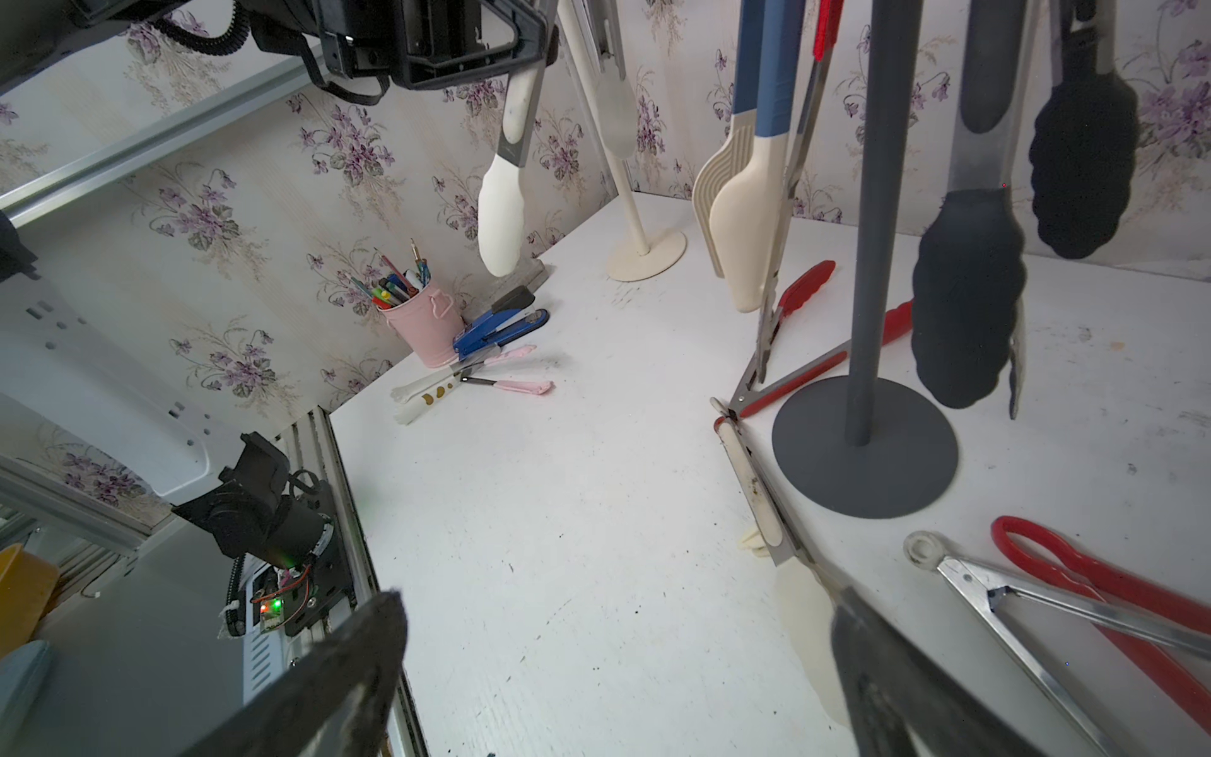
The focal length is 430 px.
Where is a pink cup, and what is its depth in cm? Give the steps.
Position in the image: (426, 319)
Edge pixels: (408, 343), (455, 303)
Size in the image = sqrt((455 - 408)^2 + (343 - 303)^2) = 62 px
Real size: about 9.2 cm
Distance from the camera = focal length * real size / size in the image = 430 * 9.2 / 62 = 63.8 cm
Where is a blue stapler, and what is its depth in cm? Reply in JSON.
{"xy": [485, 332], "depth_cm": 66.4}
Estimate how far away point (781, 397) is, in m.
0.433
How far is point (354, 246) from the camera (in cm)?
70.5
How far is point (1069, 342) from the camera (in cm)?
37.1
